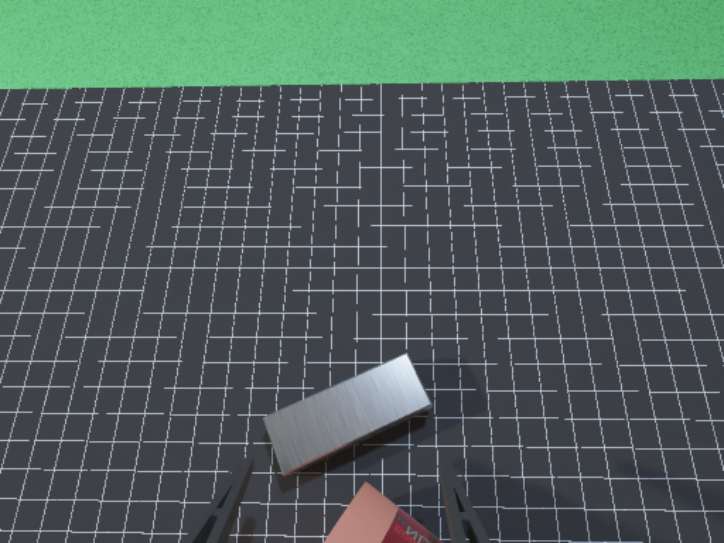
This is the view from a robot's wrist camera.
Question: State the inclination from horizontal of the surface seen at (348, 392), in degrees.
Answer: 0

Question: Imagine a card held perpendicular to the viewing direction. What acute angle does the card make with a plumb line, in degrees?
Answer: 67

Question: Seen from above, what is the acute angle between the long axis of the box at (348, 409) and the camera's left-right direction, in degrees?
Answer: 24

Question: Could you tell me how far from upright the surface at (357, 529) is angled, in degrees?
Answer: 51

